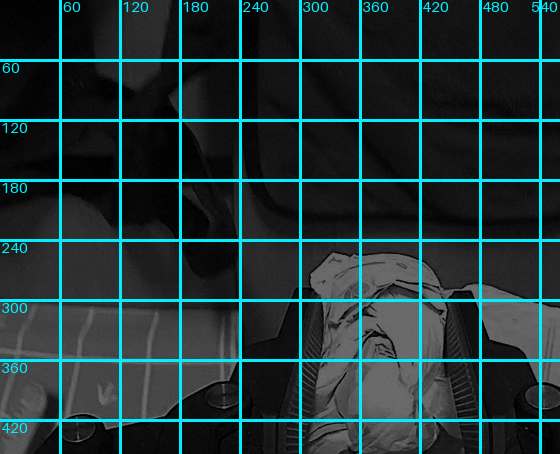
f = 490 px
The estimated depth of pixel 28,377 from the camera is 258mm.
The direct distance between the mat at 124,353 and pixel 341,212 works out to 170mm.
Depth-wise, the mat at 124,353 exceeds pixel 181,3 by 117mm.
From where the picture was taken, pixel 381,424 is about 96mm away.
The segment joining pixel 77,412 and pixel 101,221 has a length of 121mm.
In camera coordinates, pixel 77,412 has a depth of 270mm.
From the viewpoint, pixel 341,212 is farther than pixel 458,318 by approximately 195mm.
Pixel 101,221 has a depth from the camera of 301mm.
